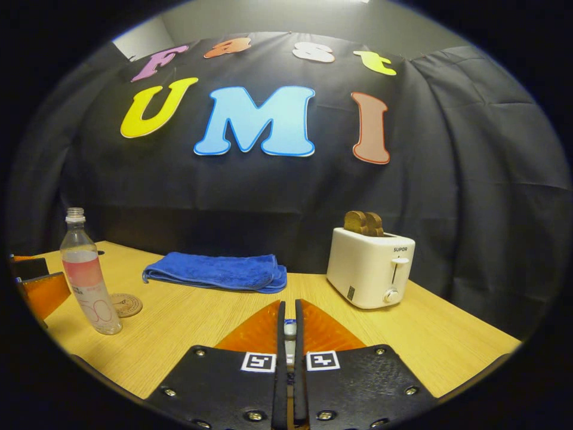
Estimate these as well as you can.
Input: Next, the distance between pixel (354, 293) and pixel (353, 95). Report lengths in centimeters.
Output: 71.0 cm.
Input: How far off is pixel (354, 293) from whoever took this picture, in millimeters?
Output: 323 mm.
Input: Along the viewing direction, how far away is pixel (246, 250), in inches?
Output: 21.2 in.
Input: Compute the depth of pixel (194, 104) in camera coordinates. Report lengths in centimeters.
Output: 48.9 cm.
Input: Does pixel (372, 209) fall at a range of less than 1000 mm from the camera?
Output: Yes.
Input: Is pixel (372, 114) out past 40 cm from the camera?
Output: Yes.
